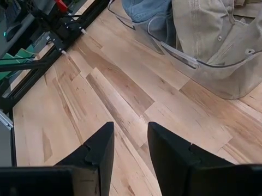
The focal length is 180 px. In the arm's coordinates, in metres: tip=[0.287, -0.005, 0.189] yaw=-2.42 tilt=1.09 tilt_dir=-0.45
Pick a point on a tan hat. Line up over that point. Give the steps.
Tan hat: at (212, 32)
Going straight down, the gripper lands at: (211, 178)
Error right in the image ~ 0.070 m
Error up in the image ~ 0.205 m
Image right, in the arm's axes = (cos(yaw), sin(yaw)) = (cos(-2.42), sin(-2.42)) = (-0.751, -0.661)
Image up, in the arm's axes = (-sin(yaw), cos(yaw)) = (0.661, -0.751)
Move = error right * image right + error up * image up = 0.070 * (-0.751, -0.661) + 0.205 * (0.661, -0.751) = (0.083, -0.200) m
Goal = tip + move = (0.287, -0.005) + (0.083, -0.200) = (0.370, -0.205) m
Length of the move = sqrt(0.083**2 + (-0.200)**2) = 0.217 m
Lined up to begin with (within 0.02 m)? 0.217 >= 0.02, so no
